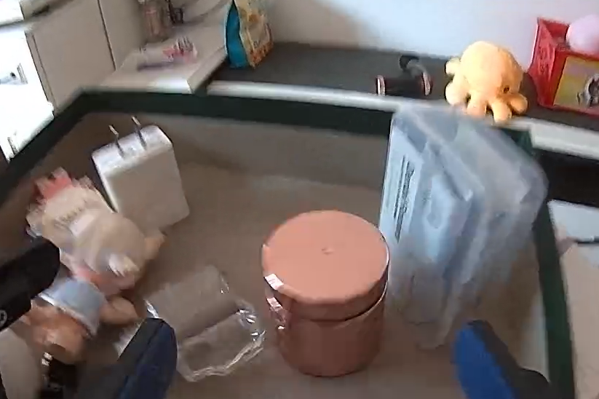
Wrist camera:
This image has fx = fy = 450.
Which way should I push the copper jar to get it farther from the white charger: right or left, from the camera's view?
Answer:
right
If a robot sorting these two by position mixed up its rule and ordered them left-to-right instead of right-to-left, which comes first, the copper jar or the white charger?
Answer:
the white charger
